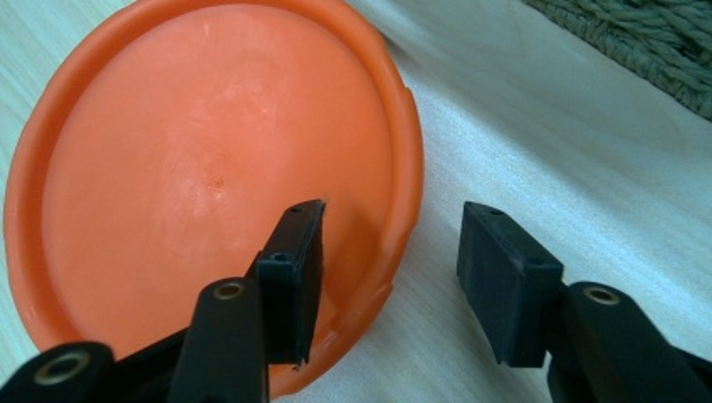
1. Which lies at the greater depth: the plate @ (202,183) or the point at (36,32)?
the point at (36,32)
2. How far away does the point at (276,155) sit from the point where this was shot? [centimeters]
roughly 13 centimeters
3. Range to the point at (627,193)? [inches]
roughly 4 inches
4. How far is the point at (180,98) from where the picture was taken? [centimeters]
roughly 14 centimeters
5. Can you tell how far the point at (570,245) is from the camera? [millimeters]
roughly 111 millimeters
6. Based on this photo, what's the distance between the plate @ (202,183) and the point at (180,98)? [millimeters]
roughly 35 millimeters
